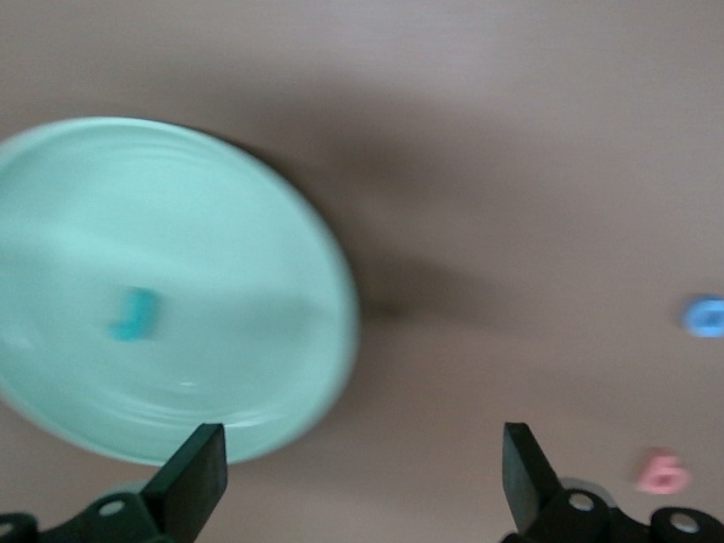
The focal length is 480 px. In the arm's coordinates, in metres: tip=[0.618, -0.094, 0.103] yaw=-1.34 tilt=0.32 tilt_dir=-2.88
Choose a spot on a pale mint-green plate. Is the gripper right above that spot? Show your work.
Pale mint-green plate: pixel (178, 297)
Going straight down, the gripper lands at: (373, 286)
Error right in the picture: about -0.109 m
Error up in the picture: about -0.001 m
Picture right, in the arm's axes = (cos(yaw), sin(yaw)) = (cos(-1.34), sin(-1.34)) = (0.229, -0.973)
Picture up, in the arm's axes = (-sin(yaw), cos(yaw)) = (0.973, 0.229)
Move = error right * picture right + error up * picture up = -0.109 * (0.229, -0.973) + (-0.001) * (0.973, 0.229) = (-0.026, 0.106) m
New position = tip + move = (0.618, -0.094) + (-0.026, 0.106) = (0.592, 0.012) m
Distance to move = sqrt((-0.026)^2 + 0.106^2) = 0.109 m
Lined up (within 0.02 m)? 0.109 >= 0.02, so no
